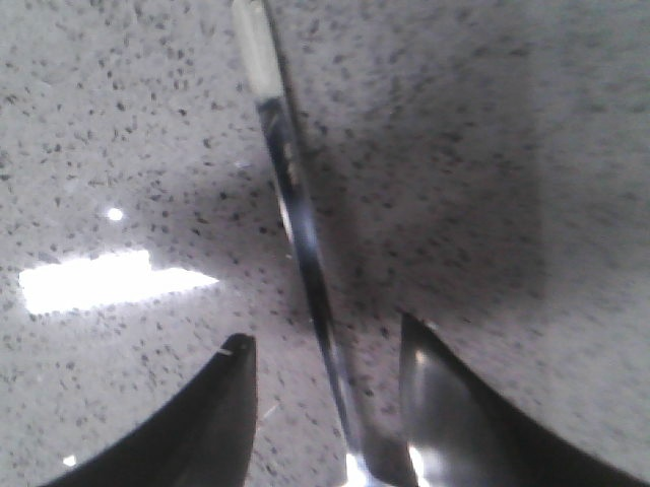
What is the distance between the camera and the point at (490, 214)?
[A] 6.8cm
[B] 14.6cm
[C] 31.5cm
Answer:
B
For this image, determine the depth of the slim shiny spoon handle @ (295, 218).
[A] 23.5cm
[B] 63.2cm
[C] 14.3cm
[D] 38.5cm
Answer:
C
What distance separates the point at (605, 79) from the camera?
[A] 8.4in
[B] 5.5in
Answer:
B
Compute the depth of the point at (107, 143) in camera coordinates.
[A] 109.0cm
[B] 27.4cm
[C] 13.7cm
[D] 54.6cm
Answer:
C
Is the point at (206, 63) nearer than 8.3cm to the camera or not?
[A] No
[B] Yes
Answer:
A
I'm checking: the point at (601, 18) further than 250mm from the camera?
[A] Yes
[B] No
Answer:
B
